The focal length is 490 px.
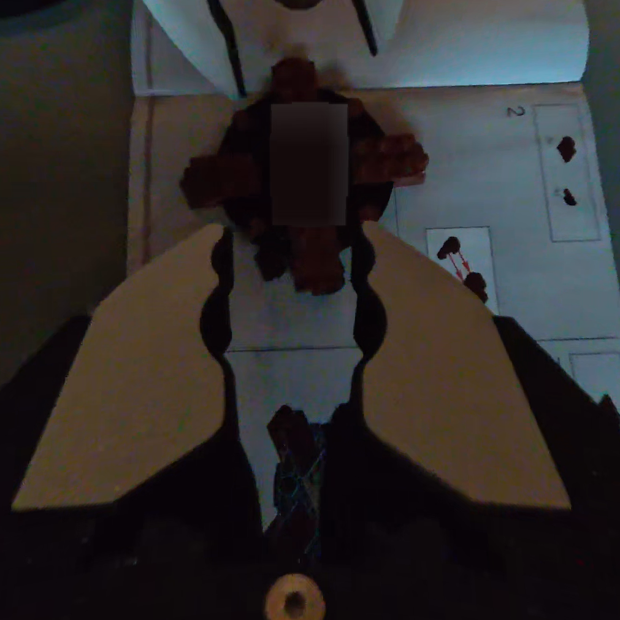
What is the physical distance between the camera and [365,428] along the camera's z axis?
0.074m

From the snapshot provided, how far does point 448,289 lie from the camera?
0.329 ft

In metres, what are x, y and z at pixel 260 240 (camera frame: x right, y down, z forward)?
(-0.018, -0.026, 0.172)

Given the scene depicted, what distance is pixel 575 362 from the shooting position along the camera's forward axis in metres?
0.175

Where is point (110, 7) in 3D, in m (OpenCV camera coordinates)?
(-0.083, -0.127, 0.192)

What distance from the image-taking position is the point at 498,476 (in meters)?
0.069

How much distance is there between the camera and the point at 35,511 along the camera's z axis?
63mm

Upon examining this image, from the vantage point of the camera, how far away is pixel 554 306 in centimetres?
17.8

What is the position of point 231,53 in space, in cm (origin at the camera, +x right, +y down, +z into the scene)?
(-2.4, -8.0, 14.5)

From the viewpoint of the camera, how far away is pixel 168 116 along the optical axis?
185 millimetres

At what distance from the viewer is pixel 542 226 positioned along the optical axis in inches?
7.15

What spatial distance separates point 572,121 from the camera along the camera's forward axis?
18.7 centimetres
